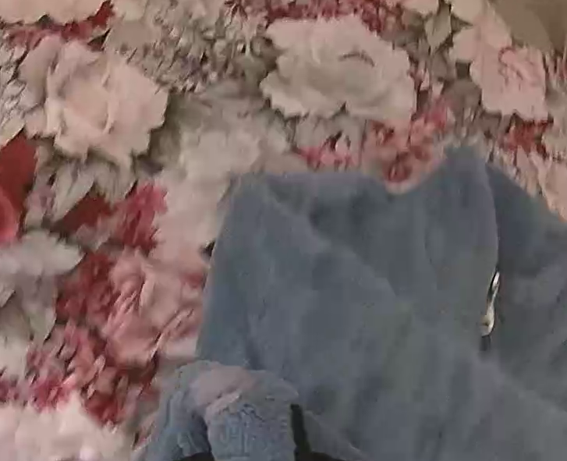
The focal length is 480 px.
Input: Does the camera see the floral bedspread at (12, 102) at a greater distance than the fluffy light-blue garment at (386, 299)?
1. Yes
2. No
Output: 1
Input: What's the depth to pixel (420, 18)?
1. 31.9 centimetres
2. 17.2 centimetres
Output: 1
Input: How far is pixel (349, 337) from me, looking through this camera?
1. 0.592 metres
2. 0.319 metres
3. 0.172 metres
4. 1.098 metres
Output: 3
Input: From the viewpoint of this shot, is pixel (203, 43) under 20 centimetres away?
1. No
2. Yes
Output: 1
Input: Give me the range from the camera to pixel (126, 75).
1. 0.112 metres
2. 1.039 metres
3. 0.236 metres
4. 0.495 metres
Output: 3
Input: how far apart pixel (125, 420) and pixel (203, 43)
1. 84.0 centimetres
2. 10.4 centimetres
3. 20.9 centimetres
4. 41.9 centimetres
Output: 3
